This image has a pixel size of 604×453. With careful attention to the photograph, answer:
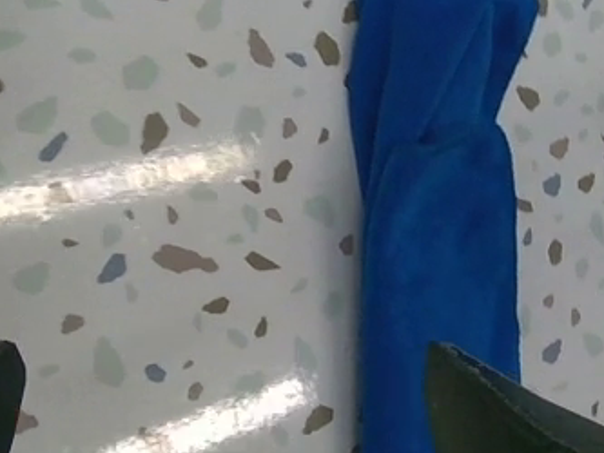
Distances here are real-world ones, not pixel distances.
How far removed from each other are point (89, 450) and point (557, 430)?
0.24 m

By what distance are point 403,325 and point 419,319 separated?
0.01 m

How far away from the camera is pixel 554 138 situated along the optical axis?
1.501ft

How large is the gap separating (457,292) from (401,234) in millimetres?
45

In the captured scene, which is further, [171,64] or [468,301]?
[468,301]

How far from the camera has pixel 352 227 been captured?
370 millimetres

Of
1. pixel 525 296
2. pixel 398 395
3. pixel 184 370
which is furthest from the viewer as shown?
pixel 525 296

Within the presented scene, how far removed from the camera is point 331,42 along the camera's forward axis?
0.38 m

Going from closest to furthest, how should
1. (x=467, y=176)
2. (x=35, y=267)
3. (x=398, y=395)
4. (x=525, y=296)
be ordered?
(x=35, y=267) → (x=398, y=395) → (x=467, y=176) → (x=525, y=296)

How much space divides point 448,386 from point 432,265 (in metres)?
0.22

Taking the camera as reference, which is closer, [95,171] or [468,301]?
[95,171]

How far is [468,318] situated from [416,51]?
0.14 m

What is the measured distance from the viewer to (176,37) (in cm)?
33.4

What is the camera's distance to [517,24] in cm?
41.3

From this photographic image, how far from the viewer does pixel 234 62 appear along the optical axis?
34.8 cm

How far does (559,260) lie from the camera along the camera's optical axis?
0.45 metres

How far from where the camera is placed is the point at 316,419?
1.129 feet

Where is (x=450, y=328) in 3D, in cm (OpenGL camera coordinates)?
(7.3, -5.1, -35.3)

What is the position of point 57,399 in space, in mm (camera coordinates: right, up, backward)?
(-101, -71, -284)

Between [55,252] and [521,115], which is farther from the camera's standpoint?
[521,115]

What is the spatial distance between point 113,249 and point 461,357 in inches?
8.18

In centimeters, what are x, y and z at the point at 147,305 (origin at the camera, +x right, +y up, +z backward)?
(-6.8, -3.5, -30.9)

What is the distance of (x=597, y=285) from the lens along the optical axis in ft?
1.51
